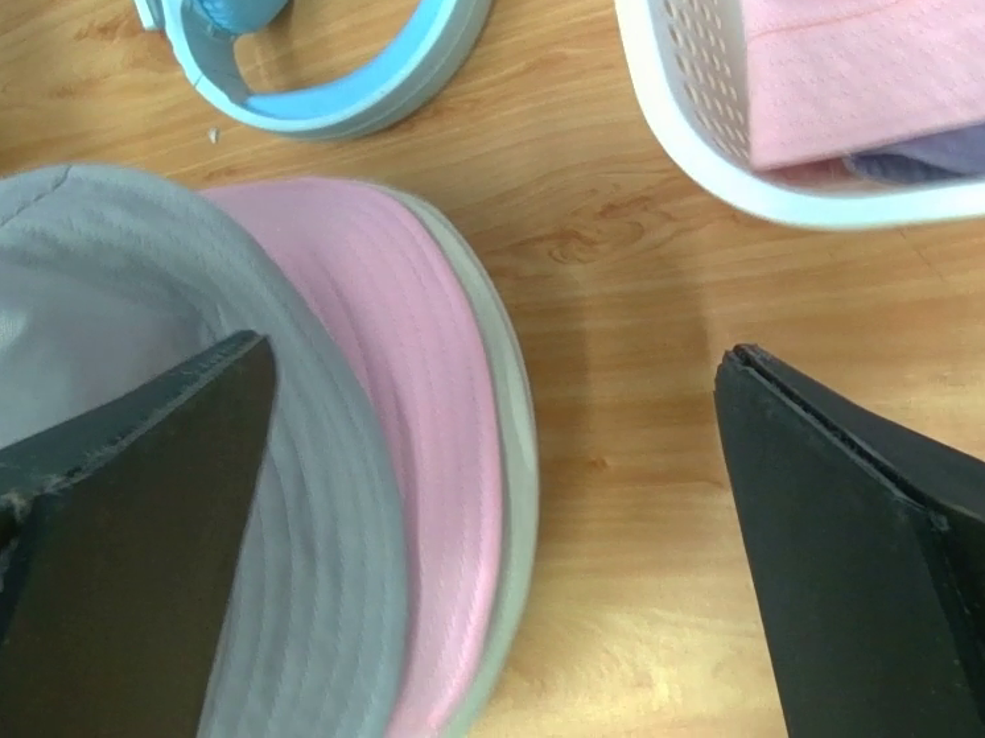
**Rotate the picture 90 degrees anticlockwise: which edge, top or bottom, is the pink hat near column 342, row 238 now closer to?**
bottom

**If this photo were flipped horizontally, would the pink hat appear on the left or right side of the gripper?**
right

